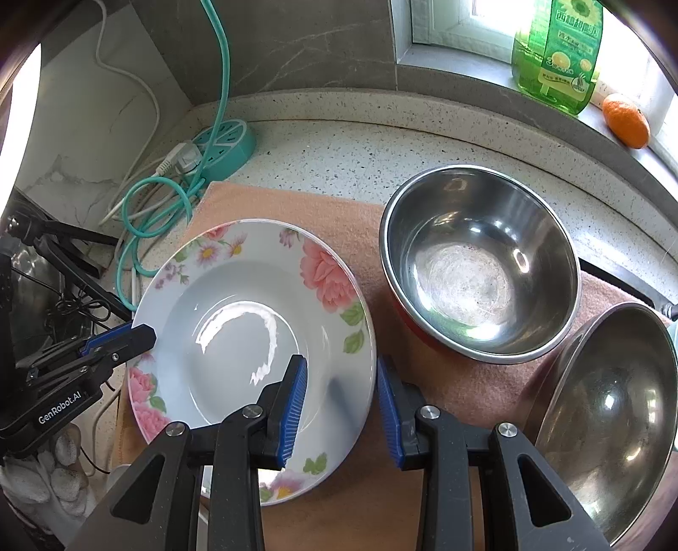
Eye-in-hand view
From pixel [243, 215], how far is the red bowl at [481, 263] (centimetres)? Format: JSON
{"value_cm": 19}
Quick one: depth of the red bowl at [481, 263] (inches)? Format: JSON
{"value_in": 6}
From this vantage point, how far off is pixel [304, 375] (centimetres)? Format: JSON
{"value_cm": 11}
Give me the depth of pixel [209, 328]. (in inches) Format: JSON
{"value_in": 7}
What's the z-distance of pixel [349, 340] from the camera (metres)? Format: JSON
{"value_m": 0.13}
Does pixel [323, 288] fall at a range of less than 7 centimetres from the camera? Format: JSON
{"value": false}
